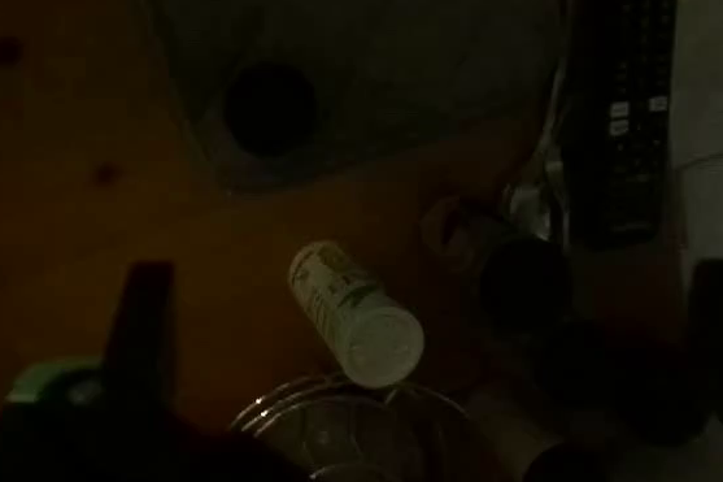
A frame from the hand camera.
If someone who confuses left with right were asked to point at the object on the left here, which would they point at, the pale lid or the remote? The remote.
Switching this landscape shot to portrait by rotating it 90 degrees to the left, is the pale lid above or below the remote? Below.
